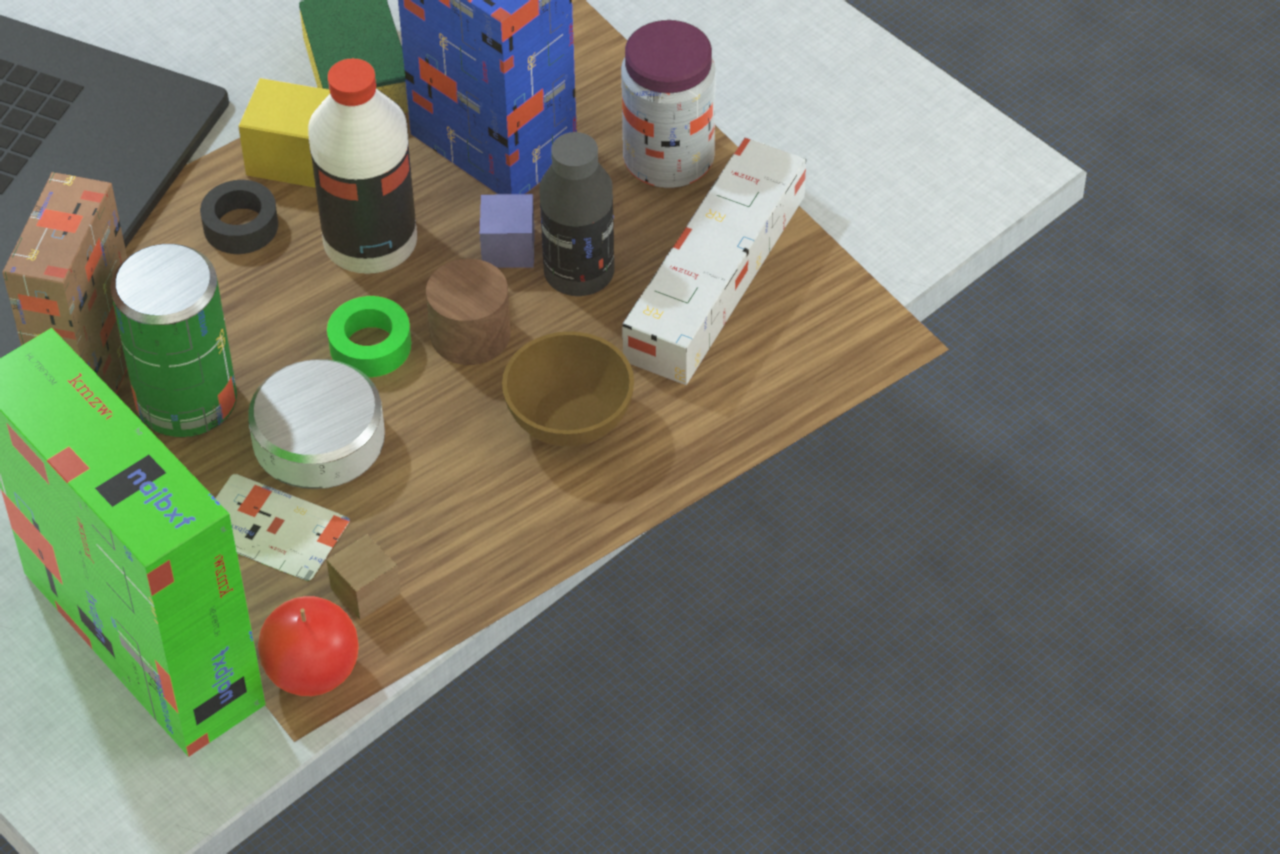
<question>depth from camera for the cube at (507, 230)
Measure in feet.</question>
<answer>7 feet</answer>
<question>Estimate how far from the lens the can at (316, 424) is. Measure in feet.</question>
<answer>6 feet</answer>
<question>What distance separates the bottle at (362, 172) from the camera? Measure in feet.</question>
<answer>7 feet</answer>
